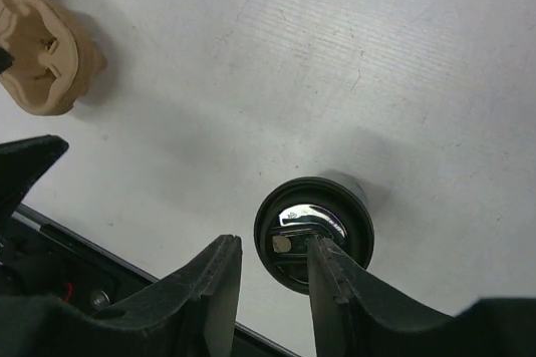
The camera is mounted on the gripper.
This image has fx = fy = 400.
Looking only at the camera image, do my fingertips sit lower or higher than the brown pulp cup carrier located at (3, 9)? lower
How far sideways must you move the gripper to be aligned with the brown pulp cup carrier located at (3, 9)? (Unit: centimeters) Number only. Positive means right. -27.1
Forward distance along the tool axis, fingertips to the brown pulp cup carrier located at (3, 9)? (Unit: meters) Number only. 0.296
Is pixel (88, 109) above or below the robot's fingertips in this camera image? above
